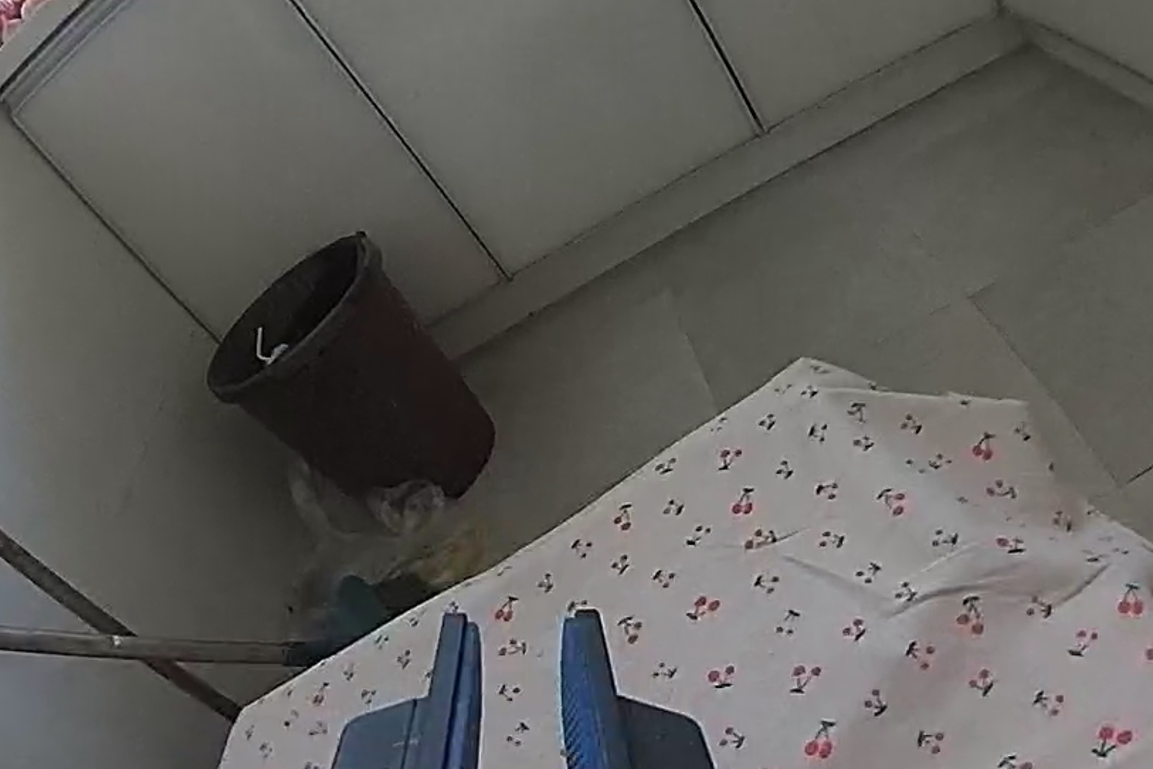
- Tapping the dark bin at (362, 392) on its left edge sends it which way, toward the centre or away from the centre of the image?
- toward the centre
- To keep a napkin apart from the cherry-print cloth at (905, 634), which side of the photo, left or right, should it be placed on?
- left
